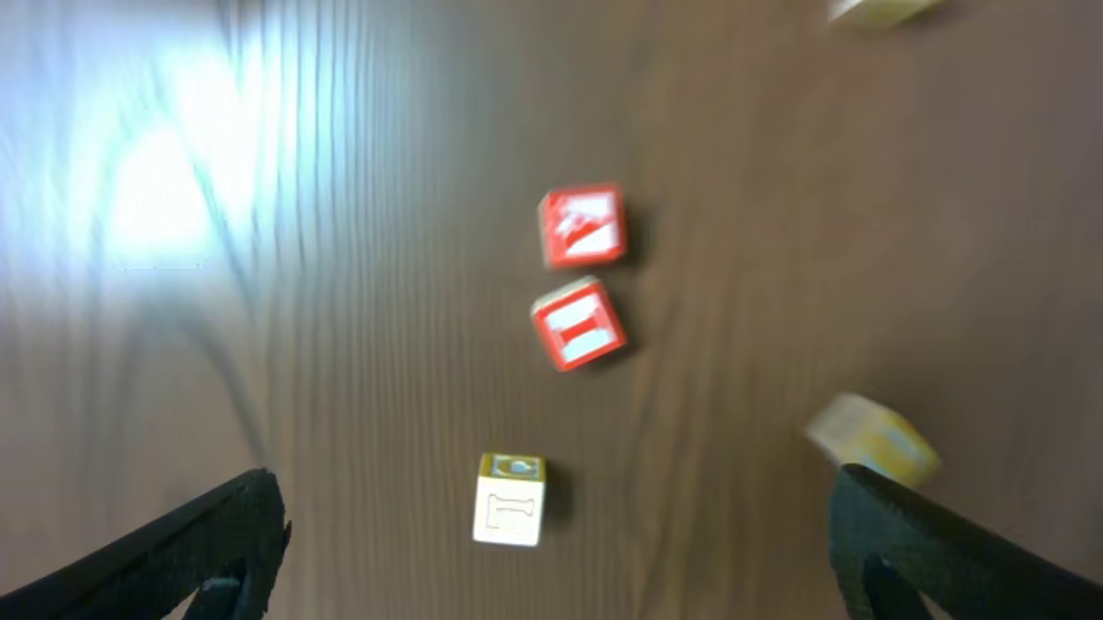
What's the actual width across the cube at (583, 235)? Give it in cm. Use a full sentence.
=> The span of the cube at (583, 235) from edge to edge is 3.4 centimeters.
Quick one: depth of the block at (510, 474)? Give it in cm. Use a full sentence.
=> Relative to the camera, the block at (510, 474) sits at a depth of 25.2 centimeters.
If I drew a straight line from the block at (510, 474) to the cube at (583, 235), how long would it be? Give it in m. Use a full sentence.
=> The 3D distance between the block at (510, 474) and the cube at (583, 235) comes to 0.112 meters.
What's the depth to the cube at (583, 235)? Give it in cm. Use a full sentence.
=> The cube at (583, 235) is at a depth of 23.3 centimeters.
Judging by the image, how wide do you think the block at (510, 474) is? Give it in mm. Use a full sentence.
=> A grasp on the block at (510, 474) requires a jaw opening of about 29 millimeters.
